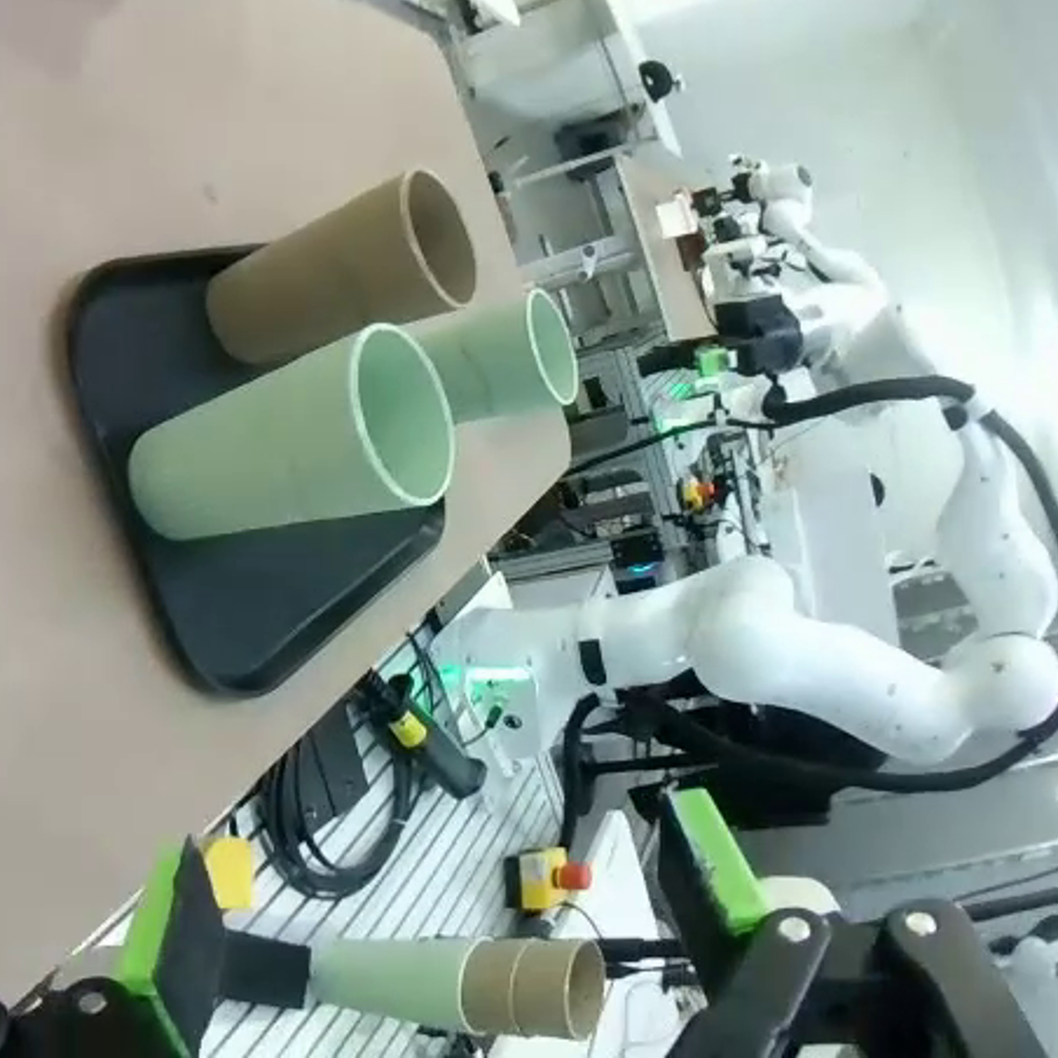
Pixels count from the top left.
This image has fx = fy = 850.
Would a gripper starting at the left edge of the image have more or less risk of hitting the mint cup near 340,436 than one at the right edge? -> more
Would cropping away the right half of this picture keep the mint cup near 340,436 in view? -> yes
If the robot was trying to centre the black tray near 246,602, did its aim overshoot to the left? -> no
